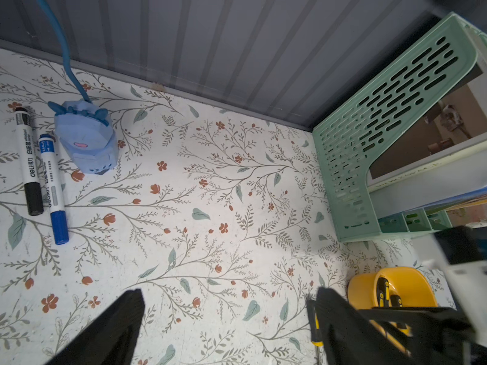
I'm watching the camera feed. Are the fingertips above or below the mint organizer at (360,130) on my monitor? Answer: below
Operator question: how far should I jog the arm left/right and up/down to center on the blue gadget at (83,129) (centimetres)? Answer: 15.6 cm left, 3.6 cm up
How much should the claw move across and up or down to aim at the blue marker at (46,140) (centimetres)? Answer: 23.9 cm left, 1.2 cm up
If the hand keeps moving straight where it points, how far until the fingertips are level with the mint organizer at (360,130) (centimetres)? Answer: ~33.0 cm
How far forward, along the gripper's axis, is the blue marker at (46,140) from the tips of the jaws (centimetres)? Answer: ~20.6 cm
